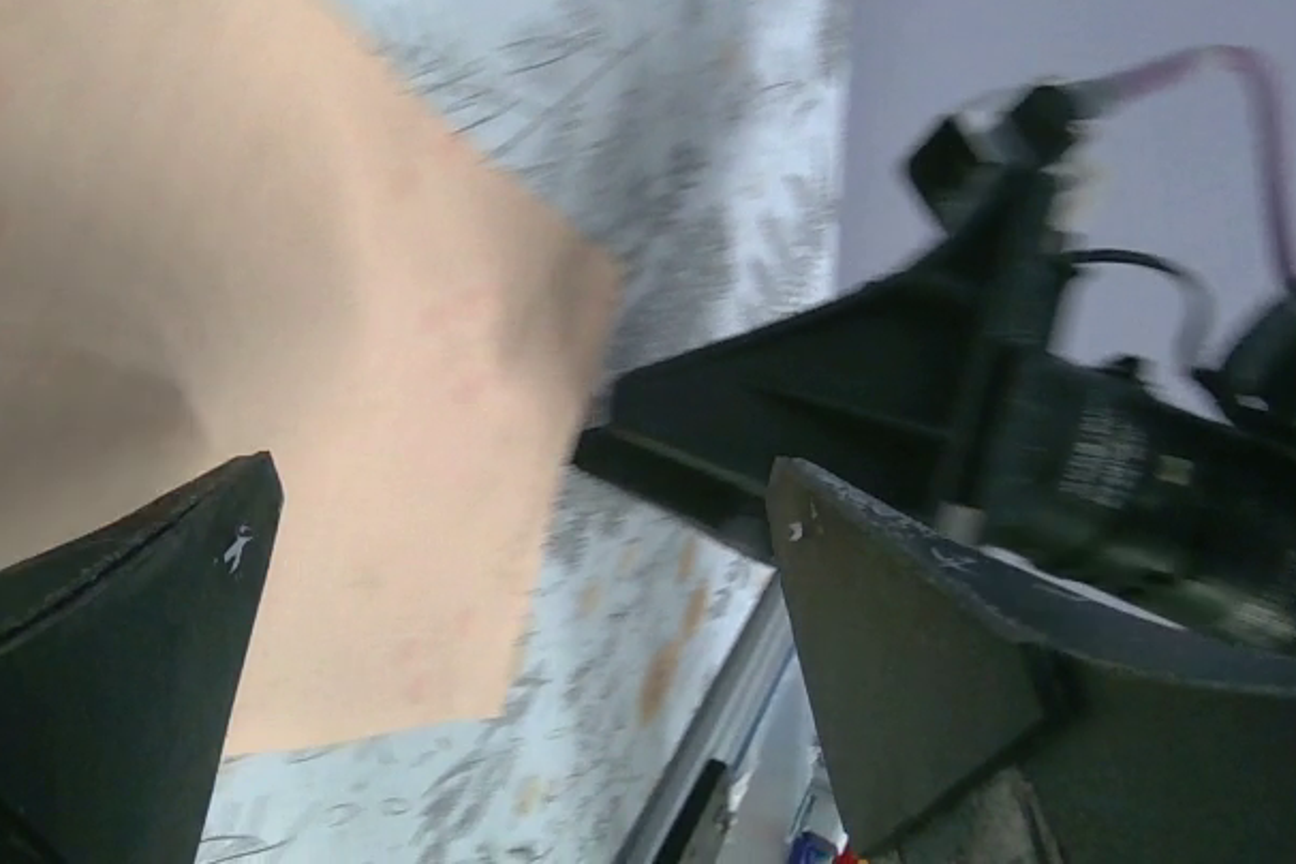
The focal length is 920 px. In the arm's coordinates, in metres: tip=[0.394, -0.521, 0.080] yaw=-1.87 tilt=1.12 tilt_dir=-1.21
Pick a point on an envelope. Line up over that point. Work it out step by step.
Envelope: at (142, 253)
Where the gripper would land: (273, 415)
Gap right in the picture ≈ -0.025 m
Gap up in the picture ≈ 0.035 m
Picture right, in the arm's axes = (cos(yaw), sin(yaw)) = (cos(-1.87), sin(-1.87)) = (-0.295, -0.956)
Picture up, in the arm's axes = (-sin(yaw), cos(yaw)) = (0.956, -0.295)
Move = gap right * picture right + gap up * picture up = -0.025 * (-0.295, -0.956) + 0.035 * (0.956, -0.295) = (0.041, 0.014) m
Target = tip + move = (0.394, -0.521) + (0.041, 0.014) = (0.435, -0.507) m
Length of the move = sqrt(0.041^2 + 0.014^2) = 0.043 m
Lined up before the move (within 0.02 m)? 0.043 >= 0.02, so no
